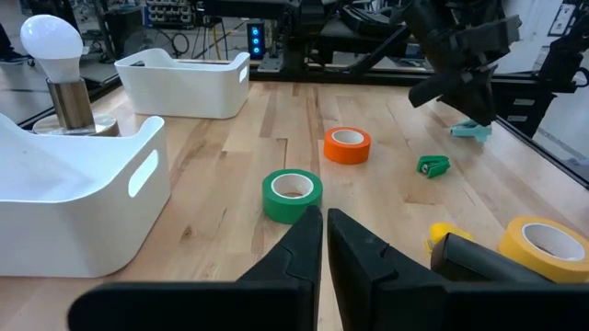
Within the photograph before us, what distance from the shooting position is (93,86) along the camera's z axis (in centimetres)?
55.5

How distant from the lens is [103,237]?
0.210m

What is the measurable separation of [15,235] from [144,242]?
3.42 inches

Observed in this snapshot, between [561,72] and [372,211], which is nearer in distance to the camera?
[372,211]

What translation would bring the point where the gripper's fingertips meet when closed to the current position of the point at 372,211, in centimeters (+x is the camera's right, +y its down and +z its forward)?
(6.8, 2.5, 20.1)

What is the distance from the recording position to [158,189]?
283 millimetres

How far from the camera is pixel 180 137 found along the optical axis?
43.4cm

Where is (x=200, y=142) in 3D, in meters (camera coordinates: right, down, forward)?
(-0.138, -0.038, 0.423)

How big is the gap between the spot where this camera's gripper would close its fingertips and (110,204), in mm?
168

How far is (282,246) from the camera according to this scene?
74 mm

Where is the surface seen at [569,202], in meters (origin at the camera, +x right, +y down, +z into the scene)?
(0.308, 0.039, 0.333)

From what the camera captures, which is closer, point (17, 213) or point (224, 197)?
point (17, 213)

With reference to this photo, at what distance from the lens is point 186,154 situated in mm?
392

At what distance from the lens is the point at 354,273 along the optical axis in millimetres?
71

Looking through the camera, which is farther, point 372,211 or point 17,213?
point 372,211

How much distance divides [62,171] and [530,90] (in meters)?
0.895

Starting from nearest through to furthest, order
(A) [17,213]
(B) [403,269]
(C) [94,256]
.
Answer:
1. (B) [403,269]
2. (A) [17,213]
3. (C) [94,256]

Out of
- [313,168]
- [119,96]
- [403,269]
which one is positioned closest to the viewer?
[403,269]

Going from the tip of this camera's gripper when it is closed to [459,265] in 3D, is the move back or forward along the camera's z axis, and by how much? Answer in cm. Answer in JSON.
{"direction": "forward", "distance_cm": 7.9}

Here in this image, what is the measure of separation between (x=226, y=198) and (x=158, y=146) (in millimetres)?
87

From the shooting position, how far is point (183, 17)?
3.992 meters

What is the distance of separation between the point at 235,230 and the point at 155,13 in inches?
183.13

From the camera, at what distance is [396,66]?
73.4 cm

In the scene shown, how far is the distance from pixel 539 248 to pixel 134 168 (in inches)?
13.66

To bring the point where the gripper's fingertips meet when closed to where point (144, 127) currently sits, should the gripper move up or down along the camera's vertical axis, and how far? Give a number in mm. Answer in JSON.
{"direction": "up", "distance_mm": 59}

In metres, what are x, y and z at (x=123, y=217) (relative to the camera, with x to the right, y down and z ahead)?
(-0.129, 0.036, 0.221)

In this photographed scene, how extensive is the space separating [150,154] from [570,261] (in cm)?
35.9
